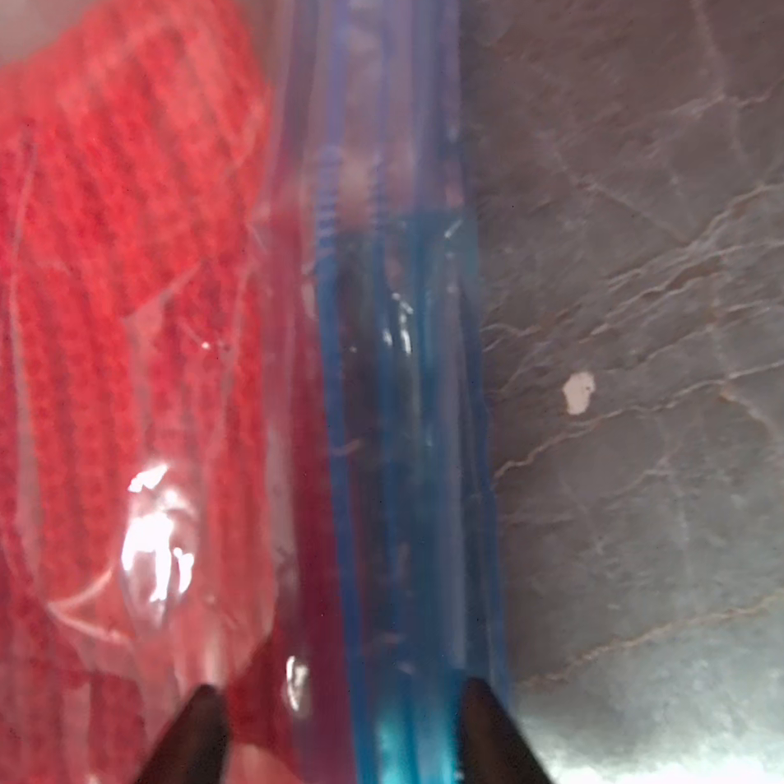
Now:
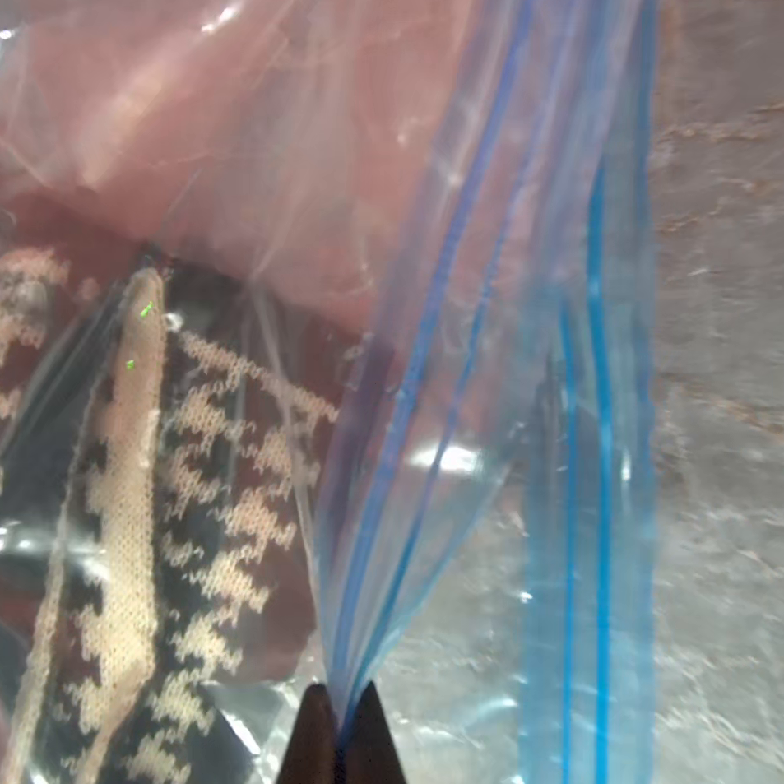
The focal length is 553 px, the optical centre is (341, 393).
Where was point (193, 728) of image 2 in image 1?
out of view
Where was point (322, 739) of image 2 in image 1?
on the gripper
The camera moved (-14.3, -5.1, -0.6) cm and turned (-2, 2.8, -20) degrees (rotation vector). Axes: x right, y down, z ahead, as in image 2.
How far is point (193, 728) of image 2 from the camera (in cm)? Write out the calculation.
In image 1: out of view, so can't triangulate
Estimated depth ≈ 14.0 cm
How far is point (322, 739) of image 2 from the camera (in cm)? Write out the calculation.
In image 1: it moves with the camera, so can't triangulate
Estimated depth ≈ 7.9 cm
